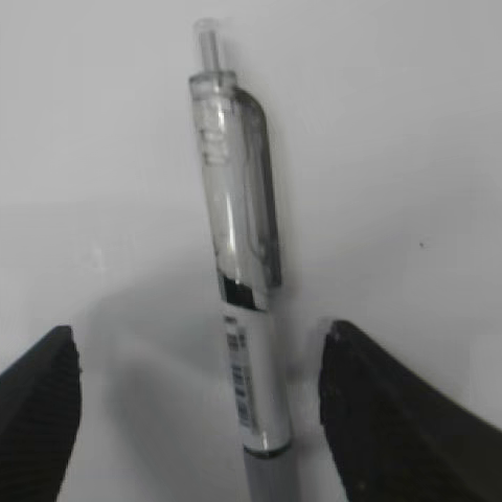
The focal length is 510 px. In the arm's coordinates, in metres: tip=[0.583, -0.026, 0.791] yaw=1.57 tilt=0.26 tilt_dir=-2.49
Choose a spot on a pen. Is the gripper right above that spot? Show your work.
Pen: pixel (228, 117)
Where the gripper would land: (201, 330)
Error right in the image ≈ 0.006 m
Error up in the image ≈ 0.051 m
Image right, in the arm's axes = (cos(yaw), sin(yaw)) = (cos(1.57), sin(1.57)) = (0.001, 1.000)
Image up, in the arm's axes = (-sin(yaw), cos(yaw)) = (-1.000, 0.001)
Move = error right · image right + error up · image up = 0.006 · (0.001, 1.000) + 0.051 · (-1.000, 0.001) = (-0.051, 0.006) m
Target = tip + move = (0.583, -0.026) + (-0.051, 0.006) = (0.532, -0.020) m
Length of the move = √((-0.051)² + 0.006²) = 0.051 m
Lined up (within 0.02 m)? 0.051 ≥ 0.02, so no
